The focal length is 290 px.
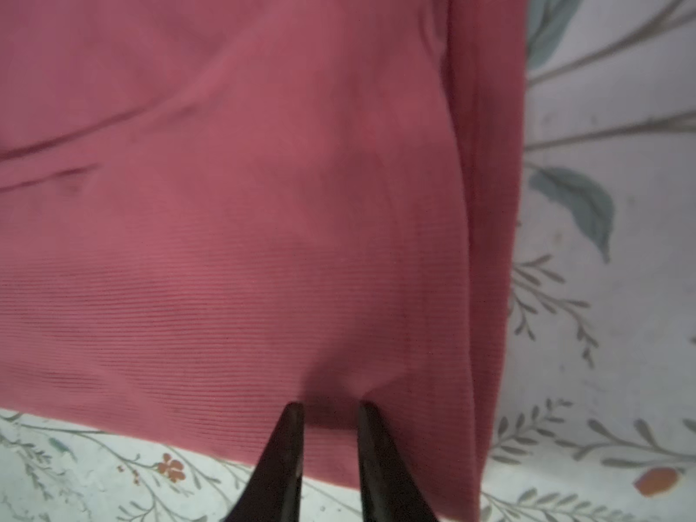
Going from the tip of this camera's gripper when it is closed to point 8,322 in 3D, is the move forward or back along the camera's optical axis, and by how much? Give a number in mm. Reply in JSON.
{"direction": "forward", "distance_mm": 19}

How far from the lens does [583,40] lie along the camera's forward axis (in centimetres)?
6.9

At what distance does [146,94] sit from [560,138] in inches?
4.49

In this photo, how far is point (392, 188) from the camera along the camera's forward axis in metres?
0.08

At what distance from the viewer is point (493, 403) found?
90mm

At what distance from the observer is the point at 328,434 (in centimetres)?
10.0

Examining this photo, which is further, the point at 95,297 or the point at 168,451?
the point at 168,451

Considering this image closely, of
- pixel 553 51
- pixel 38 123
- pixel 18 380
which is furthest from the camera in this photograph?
pixel 18 380

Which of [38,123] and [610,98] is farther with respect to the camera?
[38,123]

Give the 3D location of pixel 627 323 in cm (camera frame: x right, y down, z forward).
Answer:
(7.3, 1.5, 8.1)

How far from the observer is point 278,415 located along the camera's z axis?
0.10 meters

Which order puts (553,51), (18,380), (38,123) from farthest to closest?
(18,380) → (38,123) → (553,51)

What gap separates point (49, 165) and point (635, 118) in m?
0.17

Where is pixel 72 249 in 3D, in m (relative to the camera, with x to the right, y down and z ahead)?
(-0.100, -0.004, 0.100)

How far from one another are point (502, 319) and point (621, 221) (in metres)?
0.04

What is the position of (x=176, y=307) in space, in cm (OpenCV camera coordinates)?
(-6.0, 1.5, 9.8)

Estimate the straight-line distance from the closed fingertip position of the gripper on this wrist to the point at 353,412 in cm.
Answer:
0.8

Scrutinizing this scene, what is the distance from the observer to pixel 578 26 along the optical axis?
2.69 inches

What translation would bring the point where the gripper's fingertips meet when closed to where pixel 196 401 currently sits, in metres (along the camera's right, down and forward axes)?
(-0.049, 0.000, 0.009)

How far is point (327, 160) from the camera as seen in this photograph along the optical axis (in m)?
0.08

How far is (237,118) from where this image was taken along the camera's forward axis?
79 mm

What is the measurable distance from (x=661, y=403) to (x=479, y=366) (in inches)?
1.83

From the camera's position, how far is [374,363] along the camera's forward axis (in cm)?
9.2

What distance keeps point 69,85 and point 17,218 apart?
0.05 m

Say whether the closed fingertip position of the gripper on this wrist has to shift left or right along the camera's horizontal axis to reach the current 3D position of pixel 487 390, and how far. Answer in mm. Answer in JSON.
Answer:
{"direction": "right", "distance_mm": 48}

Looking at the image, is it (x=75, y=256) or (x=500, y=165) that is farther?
(x=75, y=256)
